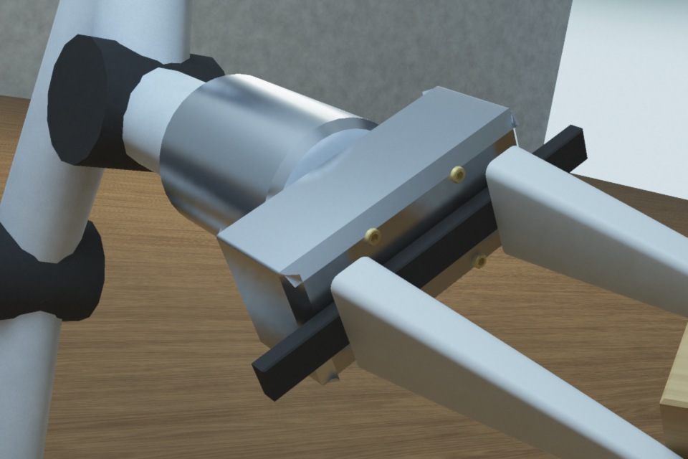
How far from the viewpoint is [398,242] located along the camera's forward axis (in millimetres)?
302

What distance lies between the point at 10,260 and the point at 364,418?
1.686 feet

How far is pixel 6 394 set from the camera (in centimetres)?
50.9

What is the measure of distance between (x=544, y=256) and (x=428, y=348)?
63 mm

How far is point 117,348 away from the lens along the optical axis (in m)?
1.03

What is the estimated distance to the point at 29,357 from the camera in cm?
51.0

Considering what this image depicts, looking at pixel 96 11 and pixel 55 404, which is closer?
pixel 96 11

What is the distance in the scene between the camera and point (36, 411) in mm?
520

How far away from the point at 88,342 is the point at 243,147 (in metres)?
0.74

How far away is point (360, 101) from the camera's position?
5.18 metres

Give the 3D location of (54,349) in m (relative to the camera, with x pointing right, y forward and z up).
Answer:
(-0.145, 0.523, -0.060)

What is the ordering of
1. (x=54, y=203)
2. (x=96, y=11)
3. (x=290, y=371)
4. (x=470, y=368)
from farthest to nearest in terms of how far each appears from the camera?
(x=54, y=203), (x=96, y=11), (x=290, y=371), (x=470, y=368)

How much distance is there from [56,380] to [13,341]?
41.4 cm

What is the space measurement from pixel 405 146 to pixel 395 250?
0.04 m

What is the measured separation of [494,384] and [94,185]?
11.69 inches

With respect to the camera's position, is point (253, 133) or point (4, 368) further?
point (4, 368)

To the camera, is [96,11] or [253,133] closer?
[253,133]

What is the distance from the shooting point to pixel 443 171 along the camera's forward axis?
30.6 cm

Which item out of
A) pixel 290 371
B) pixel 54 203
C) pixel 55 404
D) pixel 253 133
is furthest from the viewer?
pixel 55 404

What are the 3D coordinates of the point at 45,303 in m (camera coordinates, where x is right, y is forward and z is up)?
(-0.144, 0.504, -0.035)

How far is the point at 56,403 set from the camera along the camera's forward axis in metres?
0.85

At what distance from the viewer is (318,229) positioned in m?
0.29

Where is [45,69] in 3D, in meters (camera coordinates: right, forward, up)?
(-0.133, 0.466, 0.071)
